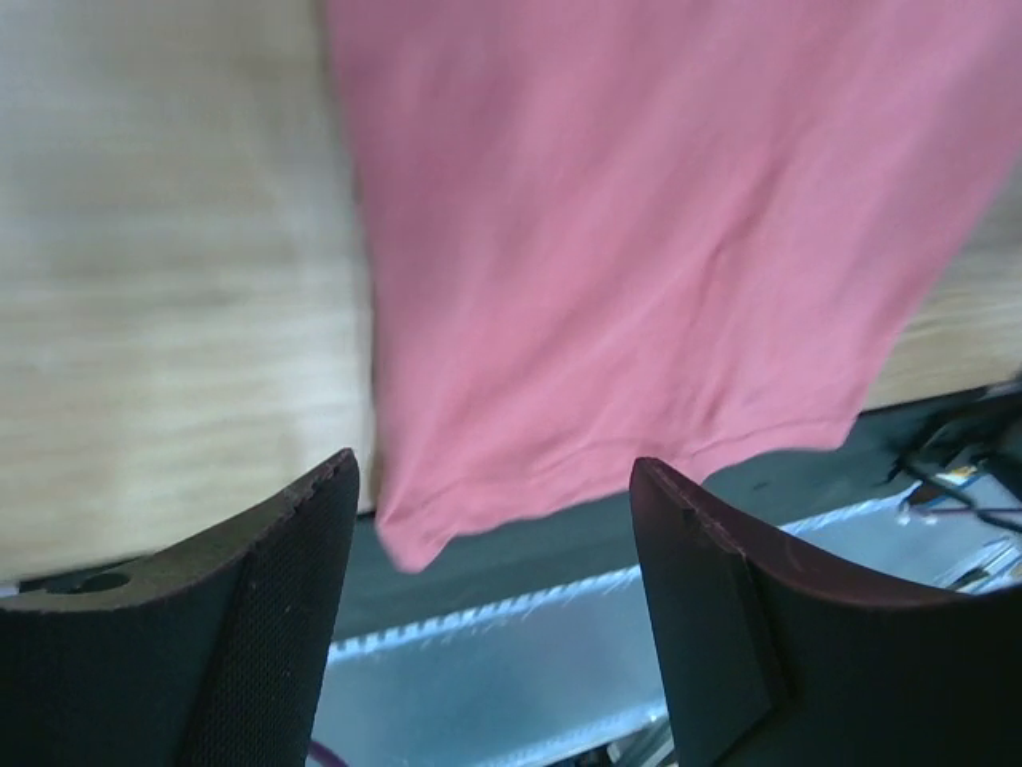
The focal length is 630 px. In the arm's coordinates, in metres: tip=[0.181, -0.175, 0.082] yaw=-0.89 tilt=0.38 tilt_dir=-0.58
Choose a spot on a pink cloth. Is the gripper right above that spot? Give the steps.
Pink cloth: at (665, 222)
Where the gripper would land: (421, 305)
Error right in the picture ≈ 0.083 m
Error up in the picture ≈ 0.014 m
Picture right, in the arm's axes = (cos(yaw), sin(yaw)) = (cos(-0.89), sin(-0.89)) = (0.629, -0.777)
Picture up, in the arm's axes = (-sin(yaw), cos(yaw)) = (0.777, 0.629)
Move = error right × picture right + error up × picture up = 0.083 × (0.629, -0.777) + 0.014 × (0.777, 0.629) = (0.063, -0.056) m
New position = tip + move = (0.181, -0.175) + (0.063, -0.056) = (0.244, -0.231) m
Distance to move = √(0.063² + (-0.056)²) = 0.084 m
Lined up (within 0.02 m)? 0.084 ≥ 0.02, so no
